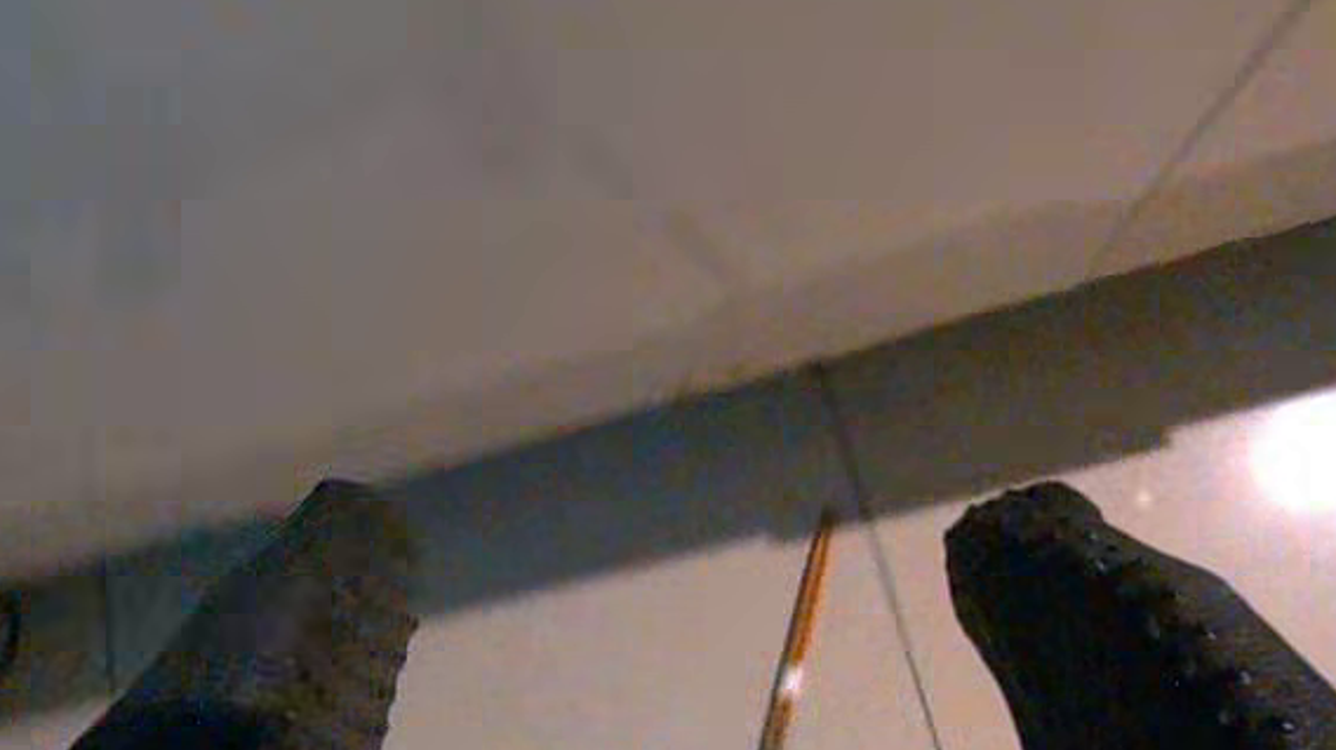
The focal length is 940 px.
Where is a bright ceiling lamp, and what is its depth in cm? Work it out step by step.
Pixel: (1320, 450)
Opposite edges: (1318, 396), (1318, 511)
Size in pixels = 511 − 396 = 115 px
Real size ≈ 7.9 cm
Distance from the camera = focal length × real size ÷ size in pixels = 940 × 7.9 ÷ 115 = 64.6 cm
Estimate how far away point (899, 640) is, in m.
0.624
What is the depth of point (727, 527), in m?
0.660
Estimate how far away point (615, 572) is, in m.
0.665
